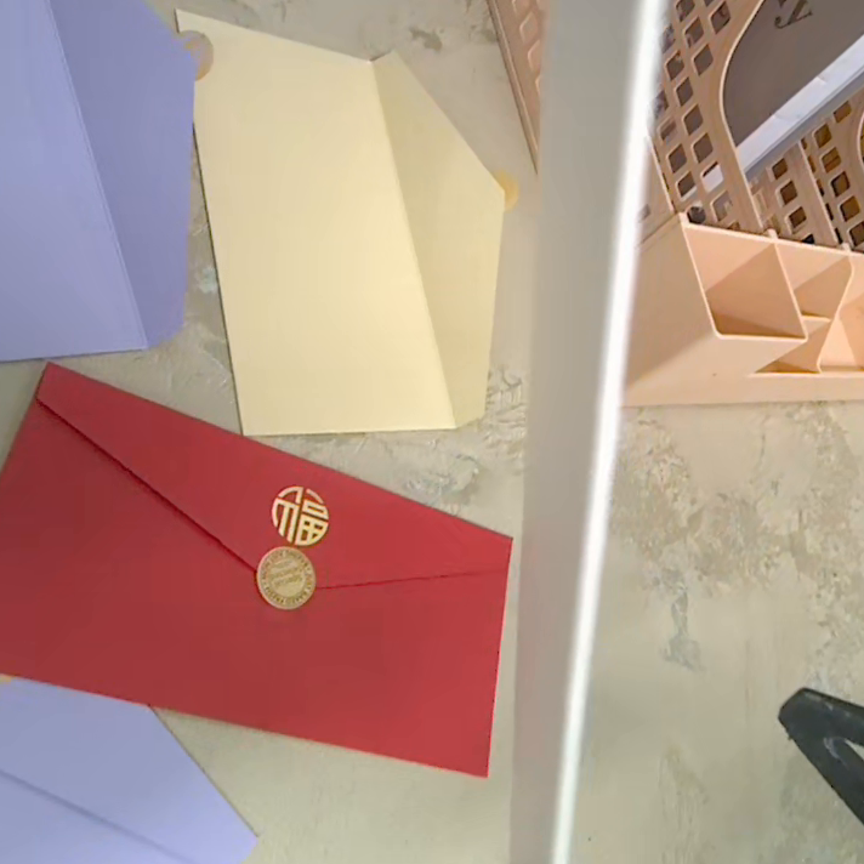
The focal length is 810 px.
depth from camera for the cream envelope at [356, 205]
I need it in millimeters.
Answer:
435 millimeters.
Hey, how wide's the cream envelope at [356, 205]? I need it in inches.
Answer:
Roughly 5.9 inches.
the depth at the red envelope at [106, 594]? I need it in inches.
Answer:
It's about 11.9 inches away.
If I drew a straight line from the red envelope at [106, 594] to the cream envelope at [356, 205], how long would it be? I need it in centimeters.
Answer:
Looks like 22.7 centimeters.
